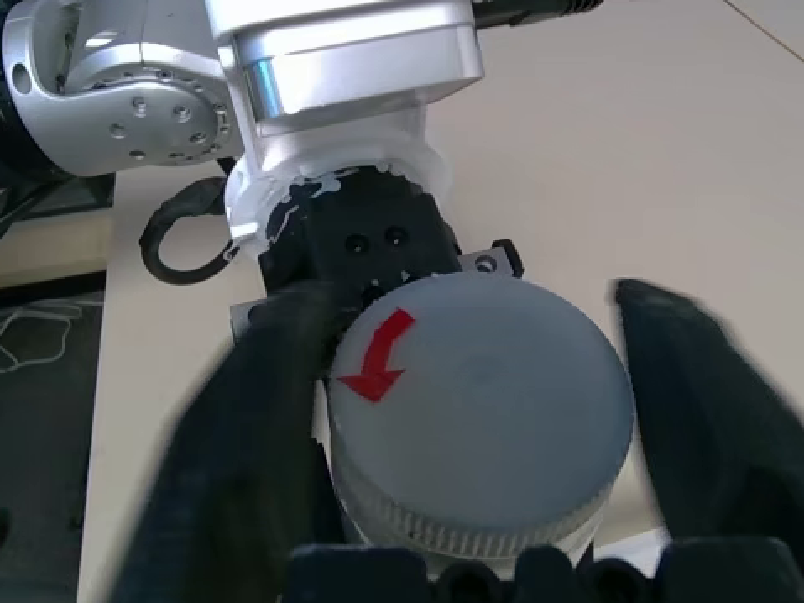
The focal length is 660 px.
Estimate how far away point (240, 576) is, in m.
0.076
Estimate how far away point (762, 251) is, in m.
0.397
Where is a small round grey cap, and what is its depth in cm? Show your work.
Location: (482, 403)
Opposite edges: (331, 415), (633, 415)
Apparent span = 633 − 331 = 302 px
Real span ≈ 4.9 cm
Distance = focal length × real span / apparent span = 660 × 4.9 / 302 = 10.7 cm
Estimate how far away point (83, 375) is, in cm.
119.7
